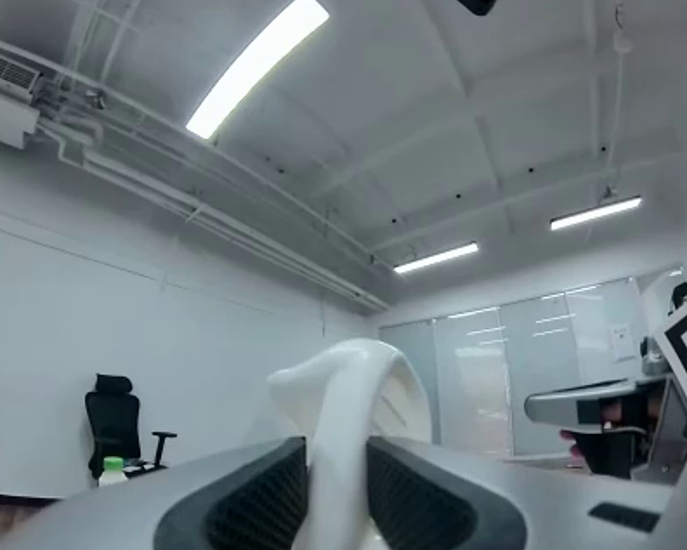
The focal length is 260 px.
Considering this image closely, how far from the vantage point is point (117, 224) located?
210.8cm

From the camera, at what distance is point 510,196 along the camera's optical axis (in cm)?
343.6

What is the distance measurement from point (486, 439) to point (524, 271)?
2843mm

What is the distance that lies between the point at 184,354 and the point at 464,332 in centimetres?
415.9

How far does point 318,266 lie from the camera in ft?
11.875

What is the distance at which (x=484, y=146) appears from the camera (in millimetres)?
2917

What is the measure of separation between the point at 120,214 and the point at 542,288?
18.875ft

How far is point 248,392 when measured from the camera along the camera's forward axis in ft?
9.135

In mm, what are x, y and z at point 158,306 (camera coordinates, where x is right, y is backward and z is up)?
(-1838, -2261, -263)

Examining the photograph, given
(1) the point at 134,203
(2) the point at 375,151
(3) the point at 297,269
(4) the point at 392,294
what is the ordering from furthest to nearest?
(4) the point at 392,294
(3) the point at 297,269
(2) the point at 375,151
(1) the point at 134,203

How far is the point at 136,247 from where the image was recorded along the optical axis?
7.298 ft

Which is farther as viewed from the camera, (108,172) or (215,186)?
(215,186)

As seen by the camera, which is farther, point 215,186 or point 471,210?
point 471,210

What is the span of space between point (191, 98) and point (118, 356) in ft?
8.228

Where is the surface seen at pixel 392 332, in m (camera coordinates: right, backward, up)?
(0.982, -5.010, -1.117)

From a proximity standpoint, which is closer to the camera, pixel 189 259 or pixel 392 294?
pixel 189 259

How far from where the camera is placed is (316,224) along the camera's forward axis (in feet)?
12.844

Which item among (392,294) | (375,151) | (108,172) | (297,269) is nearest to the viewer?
(108,172)

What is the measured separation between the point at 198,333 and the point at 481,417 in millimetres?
4180

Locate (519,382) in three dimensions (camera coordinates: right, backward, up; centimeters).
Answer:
(272.7, -335.9, -156.8)

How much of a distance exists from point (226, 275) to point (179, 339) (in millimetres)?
997

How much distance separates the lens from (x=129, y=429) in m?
1.568

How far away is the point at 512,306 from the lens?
390.8 centimetres
